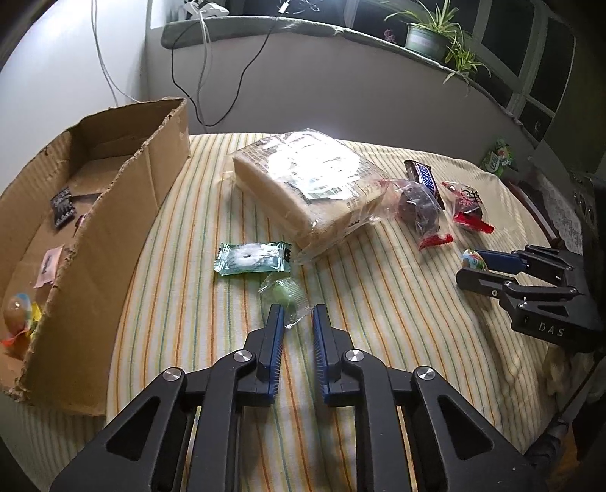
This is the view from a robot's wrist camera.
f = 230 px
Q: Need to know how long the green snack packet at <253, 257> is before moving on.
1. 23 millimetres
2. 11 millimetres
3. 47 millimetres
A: 3
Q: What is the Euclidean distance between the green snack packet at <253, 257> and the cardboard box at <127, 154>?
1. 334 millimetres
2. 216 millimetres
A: 2
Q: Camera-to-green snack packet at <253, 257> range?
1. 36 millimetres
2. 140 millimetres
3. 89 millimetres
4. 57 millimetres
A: 2
